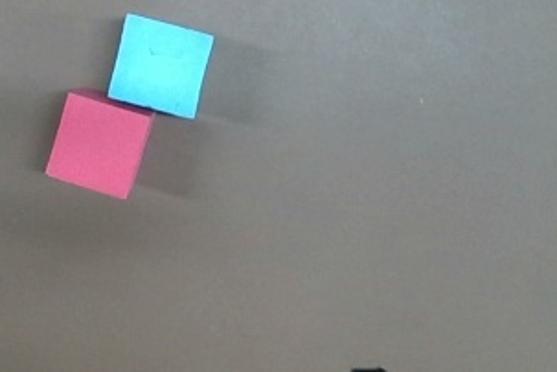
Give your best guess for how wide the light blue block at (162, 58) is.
6.0 cm.
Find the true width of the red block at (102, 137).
5.9 cm.
